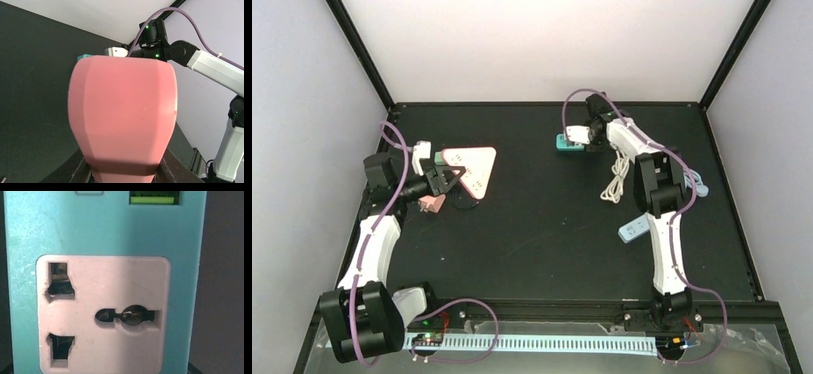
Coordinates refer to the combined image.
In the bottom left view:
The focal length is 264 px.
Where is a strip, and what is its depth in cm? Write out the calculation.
Location: (100, 219)
Endpoints: (8, 279), (197, 279)
Span in the image = 197 - 8 = 189 px
Physical span ≈ 5.2 cm
Depth = focal length · physical span / span in the image = 264 · 5.2 / 189 = 7.3 cm
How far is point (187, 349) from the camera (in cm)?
7.6
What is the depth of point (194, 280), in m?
0.072
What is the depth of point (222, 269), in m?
0.156
